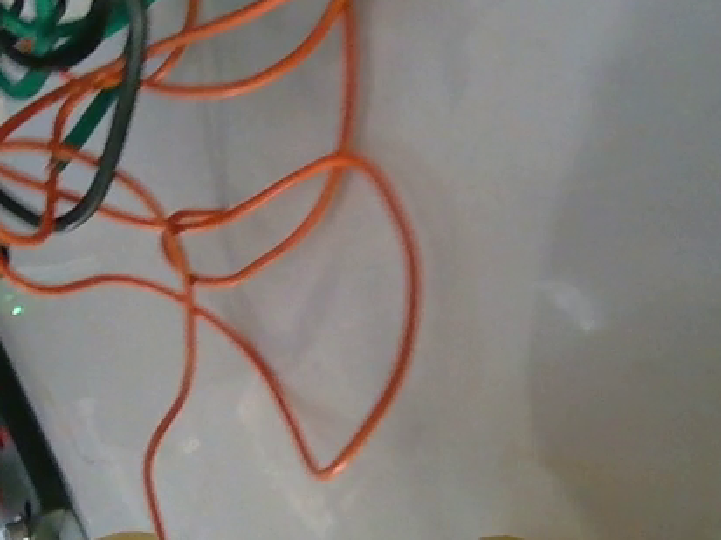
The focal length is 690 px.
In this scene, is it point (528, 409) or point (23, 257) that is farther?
point (23, 257)

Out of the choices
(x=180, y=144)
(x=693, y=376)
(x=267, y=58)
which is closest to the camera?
(x=693, y=376)

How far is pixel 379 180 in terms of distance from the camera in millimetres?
103

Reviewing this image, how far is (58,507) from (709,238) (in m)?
0.238

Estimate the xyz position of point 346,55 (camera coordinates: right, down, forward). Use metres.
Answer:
(-0.002, -0.031, 0.103)

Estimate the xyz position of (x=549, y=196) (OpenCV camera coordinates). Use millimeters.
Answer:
(22, -9, 85)

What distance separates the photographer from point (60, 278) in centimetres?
20.5

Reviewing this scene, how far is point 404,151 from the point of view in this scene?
0.327ft

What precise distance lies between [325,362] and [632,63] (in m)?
0.067

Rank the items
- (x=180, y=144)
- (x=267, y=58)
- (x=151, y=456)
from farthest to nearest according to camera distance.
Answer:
1. (x=151, y=456)
2. (x=180, y=144)
3. (x=267, y=58)

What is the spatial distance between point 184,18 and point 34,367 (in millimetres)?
159

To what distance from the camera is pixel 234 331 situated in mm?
138

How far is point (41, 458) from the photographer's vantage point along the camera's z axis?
0.244 metres

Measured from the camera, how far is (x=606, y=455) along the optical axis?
83 mm

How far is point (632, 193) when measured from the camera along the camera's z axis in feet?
0.254

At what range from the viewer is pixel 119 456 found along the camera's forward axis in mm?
192

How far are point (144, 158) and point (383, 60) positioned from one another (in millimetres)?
76

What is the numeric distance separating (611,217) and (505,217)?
0.55 inches

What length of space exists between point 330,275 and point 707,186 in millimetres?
59

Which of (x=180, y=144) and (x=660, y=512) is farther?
(x=180, y=144)

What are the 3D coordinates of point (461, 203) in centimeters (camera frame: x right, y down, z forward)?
(1.3, -0.9, 9.4)

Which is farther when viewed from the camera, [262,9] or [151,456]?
[151,456]

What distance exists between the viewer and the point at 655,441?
0.079 metres
